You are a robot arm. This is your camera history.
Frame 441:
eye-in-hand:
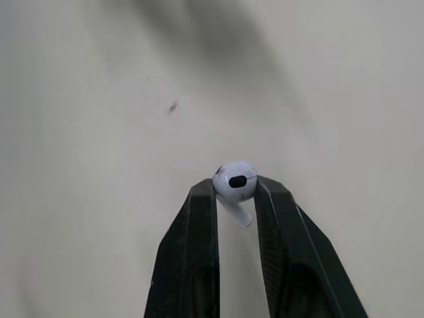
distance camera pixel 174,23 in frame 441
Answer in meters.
About 0.188 meters

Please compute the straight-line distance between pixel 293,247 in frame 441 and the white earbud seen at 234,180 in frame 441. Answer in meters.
About 0.035 meters

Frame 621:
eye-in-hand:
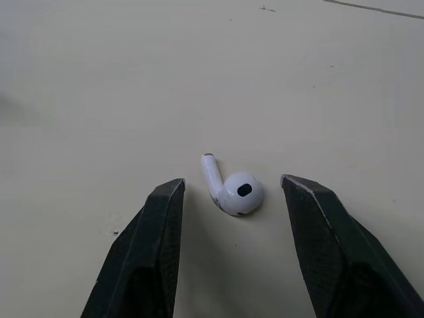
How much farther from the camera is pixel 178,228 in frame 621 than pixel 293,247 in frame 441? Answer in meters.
0.027 meters

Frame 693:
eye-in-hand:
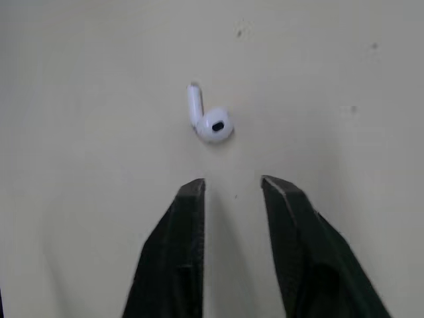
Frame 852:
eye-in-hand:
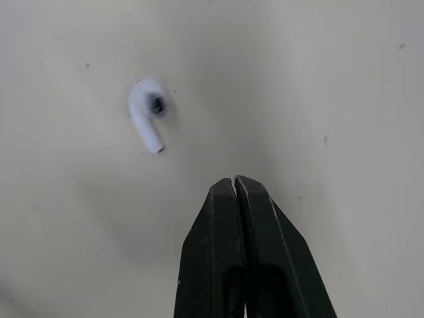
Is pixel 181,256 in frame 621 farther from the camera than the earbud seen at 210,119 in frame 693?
No

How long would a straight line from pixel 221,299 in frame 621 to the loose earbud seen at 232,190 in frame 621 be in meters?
About 0.038 meters

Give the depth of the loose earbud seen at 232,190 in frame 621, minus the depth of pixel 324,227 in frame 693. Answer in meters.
0.033 meters

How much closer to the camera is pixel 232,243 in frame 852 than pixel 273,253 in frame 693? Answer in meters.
0.022 meters

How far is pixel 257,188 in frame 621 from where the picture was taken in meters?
About 0.100 meters

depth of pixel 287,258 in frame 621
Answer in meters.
About 0.090 meters

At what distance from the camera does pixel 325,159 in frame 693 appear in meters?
About 0.127 meters

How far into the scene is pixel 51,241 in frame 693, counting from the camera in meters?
About 0.131 meters

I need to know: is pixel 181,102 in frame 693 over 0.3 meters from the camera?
No

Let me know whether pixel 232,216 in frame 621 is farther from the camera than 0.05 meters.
Yes

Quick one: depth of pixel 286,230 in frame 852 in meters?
About 0.068 meters

